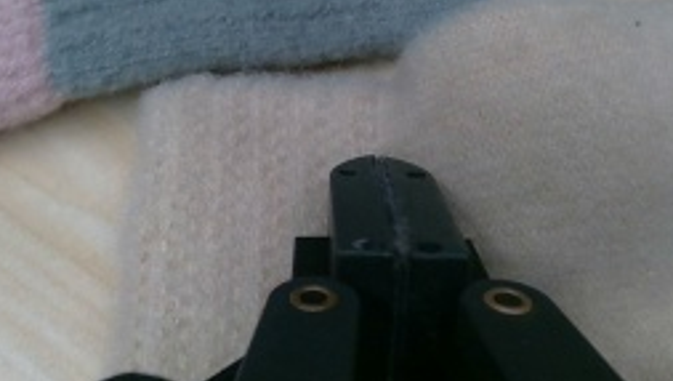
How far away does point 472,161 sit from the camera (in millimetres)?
102

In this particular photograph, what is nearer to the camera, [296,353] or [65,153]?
[296,353]

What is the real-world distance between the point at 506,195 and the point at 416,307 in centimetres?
3.2

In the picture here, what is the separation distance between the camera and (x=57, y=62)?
0.385 feet

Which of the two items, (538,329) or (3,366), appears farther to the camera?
(3,366)

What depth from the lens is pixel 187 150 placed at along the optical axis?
0.408ft

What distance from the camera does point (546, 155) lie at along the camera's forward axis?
0.099 m

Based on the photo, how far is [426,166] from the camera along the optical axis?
10.6cm

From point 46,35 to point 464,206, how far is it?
3.65 inches

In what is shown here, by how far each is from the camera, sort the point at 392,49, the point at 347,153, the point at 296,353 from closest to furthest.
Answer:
1. the point at 296,353
2. the point at 347,153
3. the point at 392,49

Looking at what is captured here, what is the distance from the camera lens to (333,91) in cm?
12.9

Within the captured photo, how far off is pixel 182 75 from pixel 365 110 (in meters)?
0.042

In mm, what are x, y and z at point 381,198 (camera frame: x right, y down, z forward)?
(7, 1, 91)

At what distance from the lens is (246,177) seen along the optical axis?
103 millimetres

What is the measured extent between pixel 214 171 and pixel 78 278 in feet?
0.119

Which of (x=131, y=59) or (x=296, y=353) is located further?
(x=131, y=59)

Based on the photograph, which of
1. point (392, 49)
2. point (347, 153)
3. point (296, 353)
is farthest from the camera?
point (392, 49)

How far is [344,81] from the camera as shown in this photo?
135mm

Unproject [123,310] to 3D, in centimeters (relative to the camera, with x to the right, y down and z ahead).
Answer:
(-4.2, 2.4, 11.4)

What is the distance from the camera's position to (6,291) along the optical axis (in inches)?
4.54

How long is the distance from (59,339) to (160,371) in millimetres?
35

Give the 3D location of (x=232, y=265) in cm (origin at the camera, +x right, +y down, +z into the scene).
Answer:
(-1.8, 1.3, 9.9)

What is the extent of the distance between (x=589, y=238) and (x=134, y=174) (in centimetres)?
9.1
